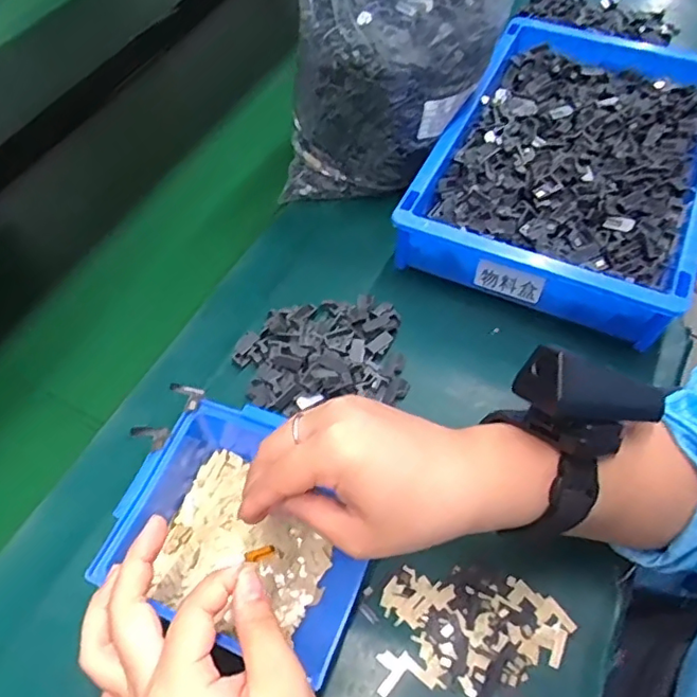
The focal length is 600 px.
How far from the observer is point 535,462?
0.303 metres

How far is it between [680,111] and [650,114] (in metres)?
0.026

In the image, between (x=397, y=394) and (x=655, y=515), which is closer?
(x=655, y=515)

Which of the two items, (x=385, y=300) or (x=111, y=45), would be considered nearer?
(x=385, y=300)

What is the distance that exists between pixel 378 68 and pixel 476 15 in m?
0.097

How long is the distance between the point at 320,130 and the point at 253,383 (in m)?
0.229

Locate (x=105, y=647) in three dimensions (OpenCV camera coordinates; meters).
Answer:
(-0.113, 0.139, 0.271)

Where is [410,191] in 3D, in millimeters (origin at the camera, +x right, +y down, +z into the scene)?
(48, -122, 477)

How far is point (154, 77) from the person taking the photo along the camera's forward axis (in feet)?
2.801

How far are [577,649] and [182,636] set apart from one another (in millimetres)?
230

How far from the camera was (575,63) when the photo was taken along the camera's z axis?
1.947 feet

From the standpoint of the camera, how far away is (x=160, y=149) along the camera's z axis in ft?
2.915

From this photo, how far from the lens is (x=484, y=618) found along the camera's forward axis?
357mm

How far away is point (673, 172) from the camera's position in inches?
20.37

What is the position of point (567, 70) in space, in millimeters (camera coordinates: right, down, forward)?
(205, -262, 589)

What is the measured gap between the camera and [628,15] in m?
0.727

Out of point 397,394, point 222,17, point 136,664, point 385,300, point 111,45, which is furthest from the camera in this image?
point 111,45

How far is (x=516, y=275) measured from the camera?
0.459 m

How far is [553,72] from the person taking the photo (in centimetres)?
59.1

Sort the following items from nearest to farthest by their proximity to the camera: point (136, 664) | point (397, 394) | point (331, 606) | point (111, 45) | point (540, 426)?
1. point (136, 664)
2. point (540, 426)
3. point (331, 606)
4. point (397, 394)
5. point (111, 45)

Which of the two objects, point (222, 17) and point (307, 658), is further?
point (222, 17)

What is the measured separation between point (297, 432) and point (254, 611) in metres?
0.085

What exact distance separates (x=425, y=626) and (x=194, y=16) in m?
0.836
